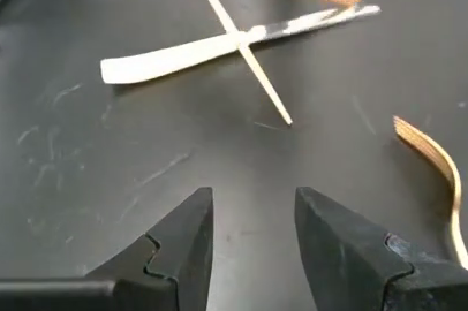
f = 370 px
Looking from the bottom of the picture upward, is the white-handled knife near (193, 50) seen earlier than the curved gold handle near (433, 157)? -> no
A stop to keep the curved gold handle near (433, 157) from being shoved away by the gripper should go on which side of the curved gold handle near (433, 157), right or left, in the camera's view? -> right
Would a rule saying the gripper must be to the left of the curved gold handle near (433, 157), in the camera's view, be satisfied? -> yes
If you slide a card upward over the picture from the bottom, which of the curved gold handle near (433, 157) or the white-handled knife near (193, 50) disappears sooner? -> the curved gold handle
